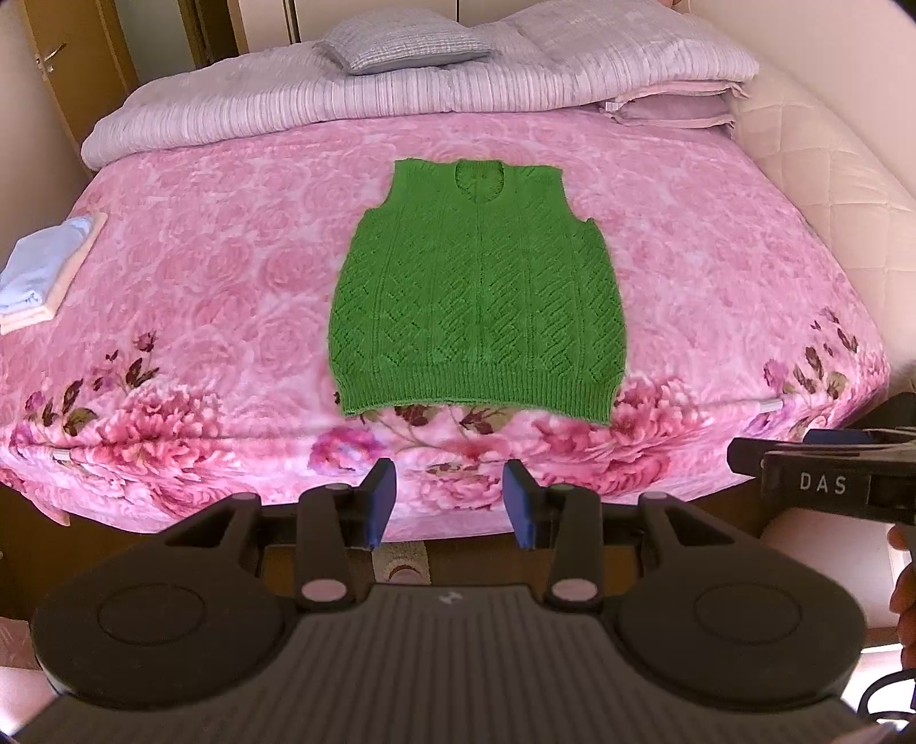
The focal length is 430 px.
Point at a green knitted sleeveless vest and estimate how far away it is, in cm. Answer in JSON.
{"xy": [478, 292], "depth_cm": 56.6}
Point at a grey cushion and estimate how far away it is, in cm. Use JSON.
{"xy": [400, 42], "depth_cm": 82.7}
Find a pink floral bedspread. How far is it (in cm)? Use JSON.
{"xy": [200, 274], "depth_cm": 64.0}
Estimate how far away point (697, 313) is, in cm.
58.1
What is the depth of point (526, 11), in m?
1.096
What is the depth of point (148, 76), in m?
2.087
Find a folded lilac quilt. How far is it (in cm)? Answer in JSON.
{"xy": [400, 92], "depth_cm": 84.2}
